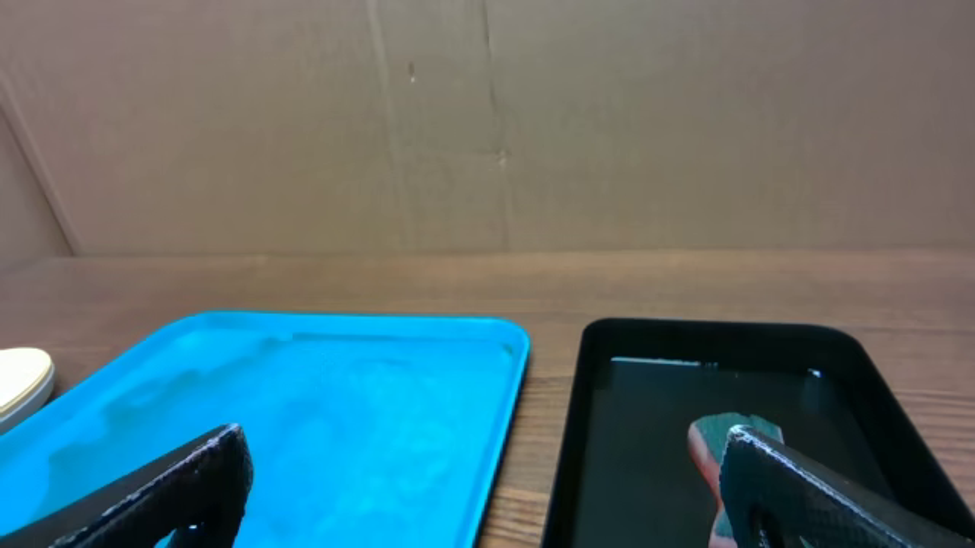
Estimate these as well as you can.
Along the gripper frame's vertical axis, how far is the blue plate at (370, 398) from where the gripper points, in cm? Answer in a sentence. Move the gripper 19.4 cm down.
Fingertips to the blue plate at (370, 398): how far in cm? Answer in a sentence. The fingertips are 33.6 cm from the blue plate.
